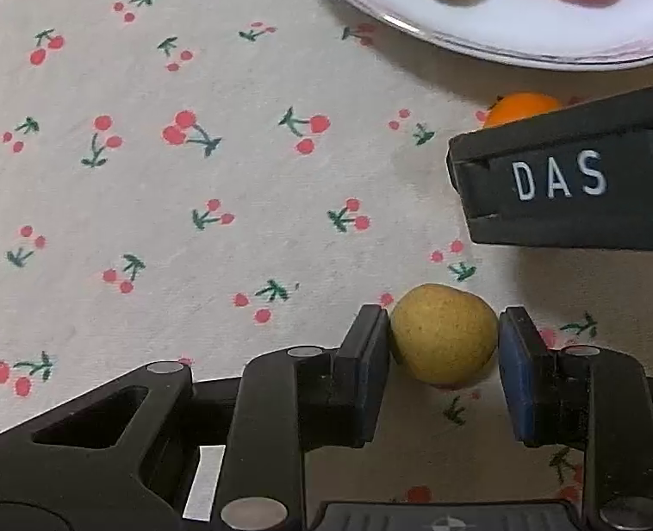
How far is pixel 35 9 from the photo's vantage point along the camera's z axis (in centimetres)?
21.4

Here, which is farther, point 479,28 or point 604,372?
point 479,28

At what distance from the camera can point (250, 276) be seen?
0.608 ft

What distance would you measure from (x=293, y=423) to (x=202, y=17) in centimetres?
17.1

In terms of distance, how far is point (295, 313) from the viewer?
0.182 metres

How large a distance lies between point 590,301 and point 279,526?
14.7cm

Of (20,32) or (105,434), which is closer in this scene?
(105,434)

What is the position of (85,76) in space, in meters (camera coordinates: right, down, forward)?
(-0.085, -0.061, 0.205)

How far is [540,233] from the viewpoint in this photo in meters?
0.124

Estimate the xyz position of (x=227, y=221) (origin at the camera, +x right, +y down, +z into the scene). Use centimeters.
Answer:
(-2.9, -1.2, 19.1)

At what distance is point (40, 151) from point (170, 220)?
5.3cm

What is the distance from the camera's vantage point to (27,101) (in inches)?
7.91

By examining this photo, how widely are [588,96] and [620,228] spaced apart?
12.3 centimetres

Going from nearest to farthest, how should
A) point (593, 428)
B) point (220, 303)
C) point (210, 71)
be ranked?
point (593, 428), point (220, 303), point (210, 71)

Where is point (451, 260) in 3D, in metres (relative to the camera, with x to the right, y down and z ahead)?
(0.037, -0.001, 0.189)

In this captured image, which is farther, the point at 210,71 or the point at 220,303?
the point at 210,71

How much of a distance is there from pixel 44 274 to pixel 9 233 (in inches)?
0.76

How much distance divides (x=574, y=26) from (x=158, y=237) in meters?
0.163

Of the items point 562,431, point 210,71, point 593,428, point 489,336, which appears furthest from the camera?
point 210,71

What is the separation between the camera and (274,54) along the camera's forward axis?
0.210 m

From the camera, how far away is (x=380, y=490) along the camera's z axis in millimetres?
166

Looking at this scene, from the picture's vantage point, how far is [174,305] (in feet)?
0.595

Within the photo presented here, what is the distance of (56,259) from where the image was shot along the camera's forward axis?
0.603 feet
